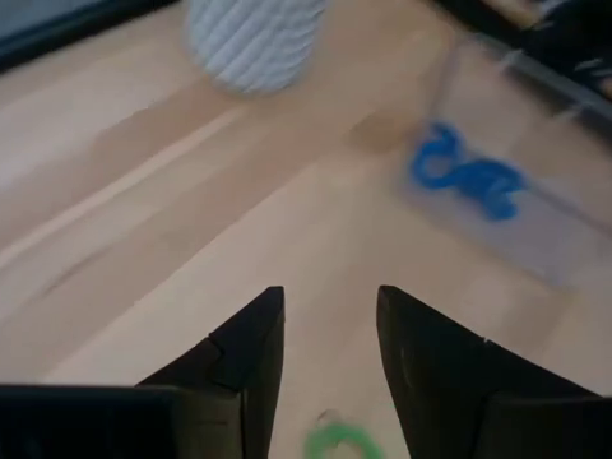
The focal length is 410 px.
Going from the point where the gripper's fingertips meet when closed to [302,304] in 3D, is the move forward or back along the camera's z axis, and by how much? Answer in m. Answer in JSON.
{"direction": "forward", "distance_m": 0.231}

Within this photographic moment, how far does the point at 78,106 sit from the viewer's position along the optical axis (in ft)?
1.17

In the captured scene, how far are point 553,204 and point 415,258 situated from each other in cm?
21.6

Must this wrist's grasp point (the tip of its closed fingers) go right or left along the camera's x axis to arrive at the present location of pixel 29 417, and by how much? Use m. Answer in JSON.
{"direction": "left", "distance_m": 0.027}

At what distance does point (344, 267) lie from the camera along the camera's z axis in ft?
1.21

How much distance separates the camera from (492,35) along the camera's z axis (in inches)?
23.81

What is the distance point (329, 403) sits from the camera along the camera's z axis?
0.31 meters

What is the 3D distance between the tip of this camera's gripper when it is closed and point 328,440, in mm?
230

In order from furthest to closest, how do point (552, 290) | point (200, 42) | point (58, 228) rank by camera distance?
1. point (552, 290)
2. point (200, 42)
3. point (58, 228)

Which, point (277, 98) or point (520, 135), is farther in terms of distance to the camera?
point (520, 135)

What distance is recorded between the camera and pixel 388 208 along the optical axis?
0.41 meters

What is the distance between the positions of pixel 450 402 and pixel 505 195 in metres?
0.43

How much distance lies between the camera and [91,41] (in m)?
0.40

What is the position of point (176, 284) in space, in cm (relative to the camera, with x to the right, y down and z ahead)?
(-10.1, 4.3, 31.4)

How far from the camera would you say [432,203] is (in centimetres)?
43.6

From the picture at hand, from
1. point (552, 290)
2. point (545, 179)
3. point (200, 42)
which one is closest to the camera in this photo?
point (200, 42)

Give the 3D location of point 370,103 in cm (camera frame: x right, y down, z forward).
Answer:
(7.2, -14.3, 47.8)

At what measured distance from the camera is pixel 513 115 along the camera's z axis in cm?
55.3

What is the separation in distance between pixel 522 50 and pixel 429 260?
15.29 inches

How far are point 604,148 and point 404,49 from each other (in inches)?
12.01

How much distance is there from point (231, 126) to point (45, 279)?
0.21 m

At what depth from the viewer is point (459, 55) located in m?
0.58

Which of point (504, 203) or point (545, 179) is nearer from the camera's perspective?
point (504, 203)

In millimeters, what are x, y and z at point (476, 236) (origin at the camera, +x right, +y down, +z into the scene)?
(174, 7, 434)

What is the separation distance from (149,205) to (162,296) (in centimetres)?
7.9

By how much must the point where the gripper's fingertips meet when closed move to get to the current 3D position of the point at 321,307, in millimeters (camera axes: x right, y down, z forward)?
(9, 45, 234)

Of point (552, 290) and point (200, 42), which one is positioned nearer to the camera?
point (200, 42)
